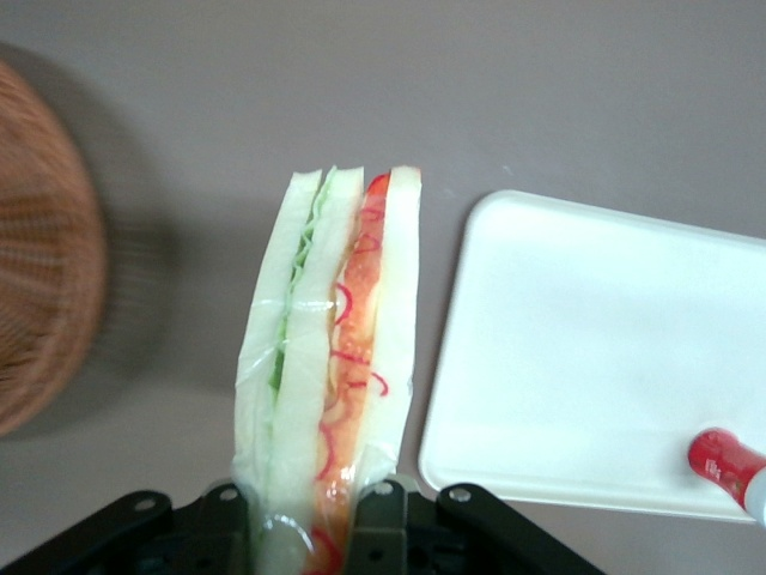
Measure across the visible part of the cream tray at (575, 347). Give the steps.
Actual size ≈ 27.2 cm
Edges: (583, 506), (633, 216)
Apparent size = √((633 - 583)² + (506 - 216)²) = 294 px
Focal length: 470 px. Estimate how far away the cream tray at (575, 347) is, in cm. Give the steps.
Distance from the camera = focal length × actual size / apparent size = 470 × 27.2 / 294 = 43.5 cm
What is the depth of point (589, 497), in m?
0.436
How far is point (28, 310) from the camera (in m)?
0.336
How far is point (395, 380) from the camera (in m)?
0.125
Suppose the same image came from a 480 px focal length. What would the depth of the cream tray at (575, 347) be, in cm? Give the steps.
Distance from the camera = focal length × actual size / apparent size = 480 × 27.2 / 294 = 44.4 cm
